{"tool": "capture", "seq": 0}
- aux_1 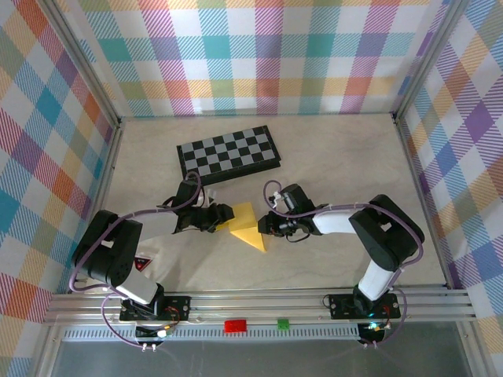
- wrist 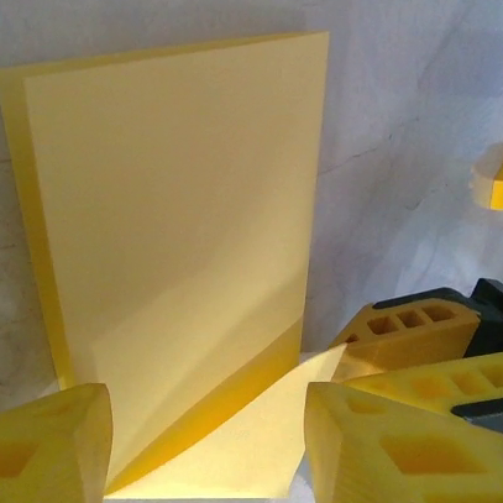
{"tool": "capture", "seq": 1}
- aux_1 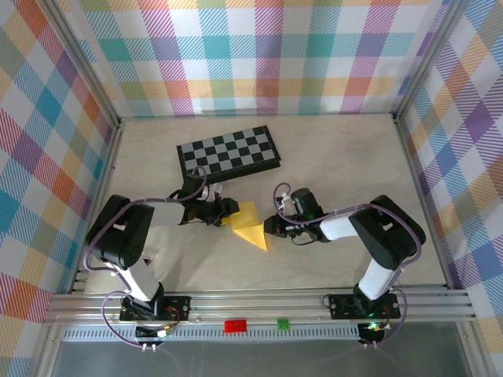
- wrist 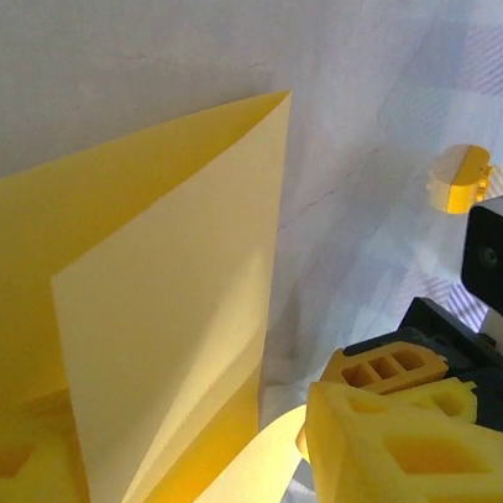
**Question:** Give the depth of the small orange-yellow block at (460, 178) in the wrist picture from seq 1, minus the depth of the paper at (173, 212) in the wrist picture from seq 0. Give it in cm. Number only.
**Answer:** 31.9

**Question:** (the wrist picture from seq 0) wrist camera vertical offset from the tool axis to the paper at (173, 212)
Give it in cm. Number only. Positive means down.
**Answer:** -3.2

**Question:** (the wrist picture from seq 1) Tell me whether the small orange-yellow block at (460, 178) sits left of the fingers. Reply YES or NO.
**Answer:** NO

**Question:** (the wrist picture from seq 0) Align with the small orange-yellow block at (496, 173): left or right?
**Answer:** right

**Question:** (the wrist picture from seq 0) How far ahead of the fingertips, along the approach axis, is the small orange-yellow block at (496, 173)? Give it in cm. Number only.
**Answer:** 32.3

